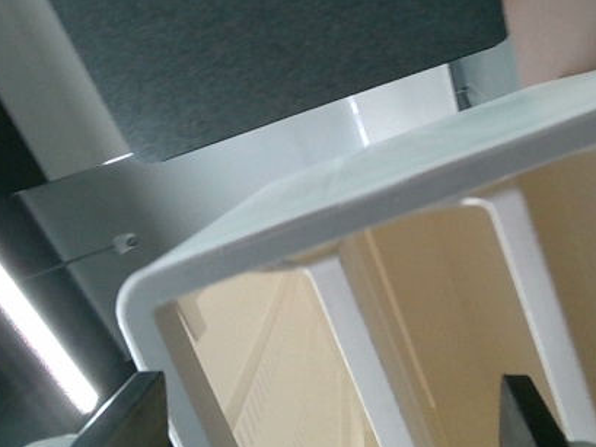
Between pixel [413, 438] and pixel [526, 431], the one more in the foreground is pixel [526, 431].
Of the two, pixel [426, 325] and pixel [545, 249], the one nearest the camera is pixel [545, 249].
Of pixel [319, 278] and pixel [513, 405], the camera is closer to pixel [513, 405].
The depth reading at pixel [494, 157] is 18.0 cm.
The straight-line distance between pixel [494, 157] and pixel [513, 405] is 8.2 cm.
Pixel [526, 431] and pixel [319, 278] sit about 9.2 cm from each other.
